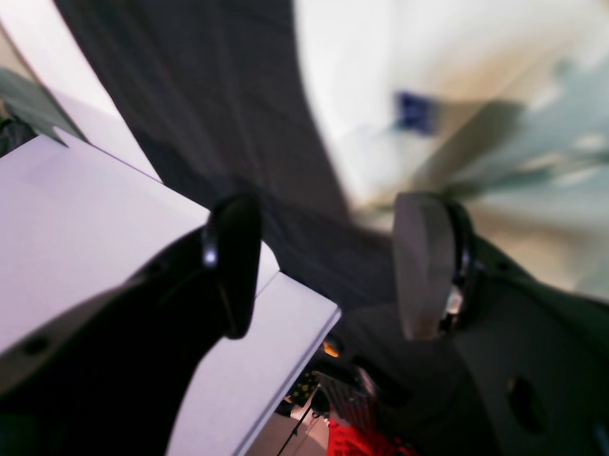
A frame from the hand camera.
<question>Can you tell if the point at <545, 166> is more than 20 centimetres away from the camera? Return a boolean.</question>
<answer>False</answer>
